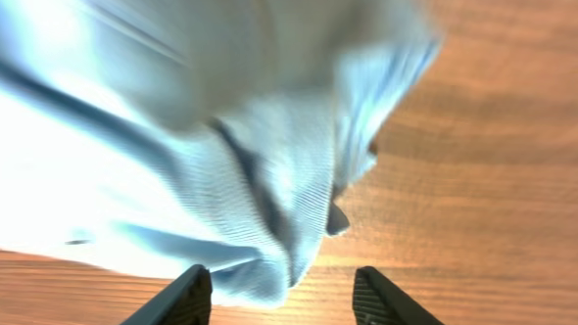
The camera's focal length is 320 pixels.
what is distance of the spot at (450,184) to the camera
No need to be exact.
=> About 17 centimetres
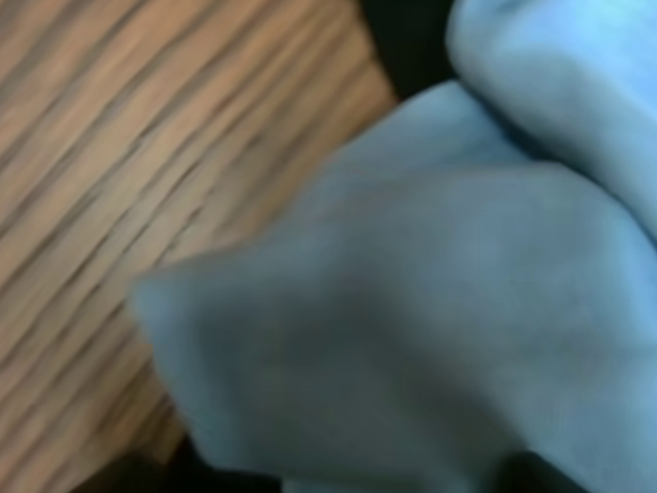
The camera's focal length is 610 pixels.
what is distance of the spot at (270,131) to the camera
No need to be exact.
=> About 13 centimetres
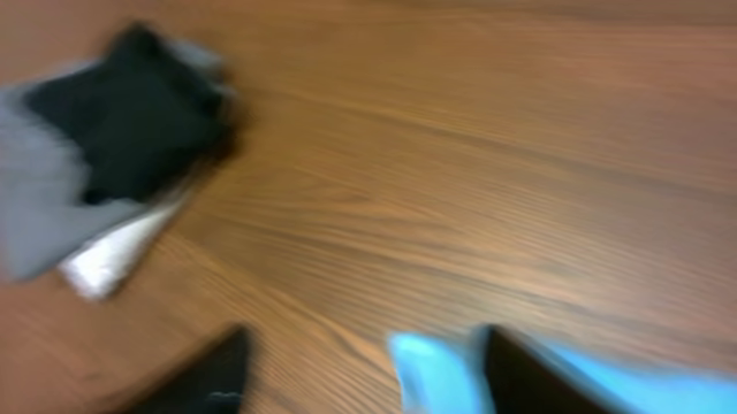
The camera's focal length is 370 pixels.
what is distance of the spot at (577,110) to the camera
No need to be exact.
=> About 33 centimetres
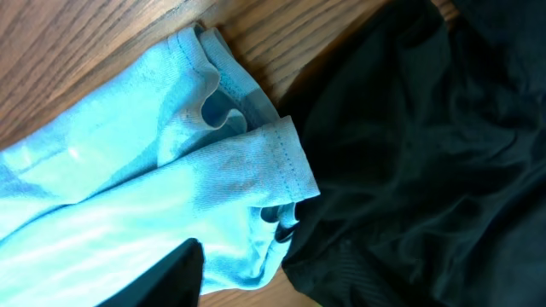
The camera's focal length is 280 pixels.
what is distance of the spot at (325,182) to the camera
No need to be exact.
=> About 16 centimetres
